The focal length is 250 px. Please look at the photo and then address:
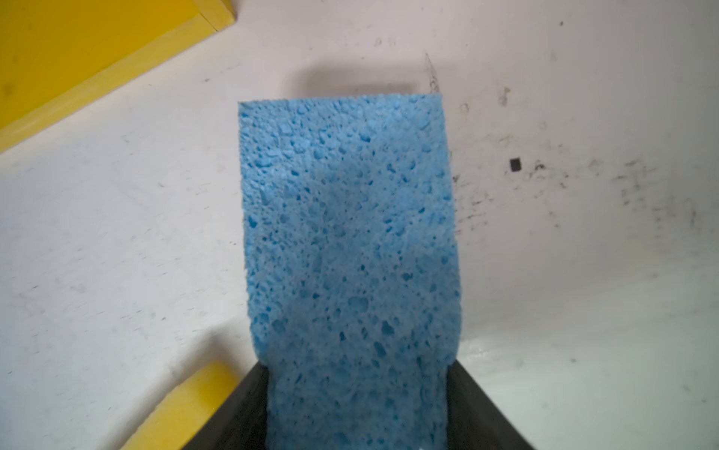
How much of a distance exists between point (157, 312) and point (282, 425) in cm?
10.6

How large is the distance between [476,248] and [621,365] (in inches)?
3.05

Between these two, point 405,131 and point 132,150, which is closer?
point 405,131

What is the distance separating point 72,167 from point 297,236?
0.158 meters

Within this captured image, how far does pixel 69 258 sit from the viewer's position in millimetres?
145

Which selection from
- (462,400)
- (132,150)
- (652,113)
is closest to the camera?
(462,400)

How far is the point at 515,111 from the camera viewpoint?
11.5 cm

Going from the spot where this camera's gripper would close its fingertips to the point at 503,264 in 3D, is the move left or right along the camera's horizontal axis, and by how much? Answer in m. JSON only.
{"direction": "right", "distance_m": 0.068}

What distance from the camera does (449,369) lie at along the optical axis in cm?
8.4

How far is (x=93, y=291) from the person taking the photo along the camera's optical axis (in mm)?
143

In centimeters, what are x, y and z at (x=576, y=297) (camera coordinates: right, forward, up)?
(9.8, 11.3, -3.2)

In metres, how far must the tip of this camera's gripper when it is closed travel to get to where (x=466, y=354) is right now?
0.059

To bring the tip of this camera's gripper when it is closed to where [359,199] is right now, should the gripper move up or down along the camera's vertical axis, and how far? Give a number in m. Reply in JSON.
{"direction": "up", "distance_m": 0.057}

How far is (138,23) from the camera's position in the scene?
12.4cm

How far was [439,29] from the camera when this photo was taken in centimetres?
11.8

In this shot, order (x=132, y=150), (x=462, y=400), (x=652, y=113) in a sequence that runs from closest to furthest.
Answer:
(x=462, y=400), (x=652, y=113), (x=132, y=150)

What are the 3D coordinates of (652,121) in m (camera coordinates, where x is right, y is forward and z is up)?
(0.126, 0.108, 0.040)

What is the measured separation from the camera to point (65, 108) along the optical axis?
139 mm

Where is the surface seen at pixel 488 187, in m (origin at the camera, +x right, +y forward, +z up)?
(0.060, 0.117, 0.014)

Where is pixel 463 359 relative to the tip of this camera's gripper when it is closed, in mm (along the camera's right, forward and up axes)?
(51, 26, -11)

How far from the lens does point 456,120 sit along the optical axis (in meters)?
0.118

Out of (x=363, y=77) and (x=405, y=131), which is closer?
(x=405, y=131)

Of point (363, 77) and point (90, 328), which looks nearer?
point (363, 77)

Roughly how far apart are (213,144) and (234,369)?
11.2 centimetres

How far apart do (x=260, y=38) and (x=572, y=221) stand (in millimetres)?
170

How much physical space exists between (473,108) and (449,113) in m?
0.011

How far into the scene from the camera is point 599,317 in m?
0.112
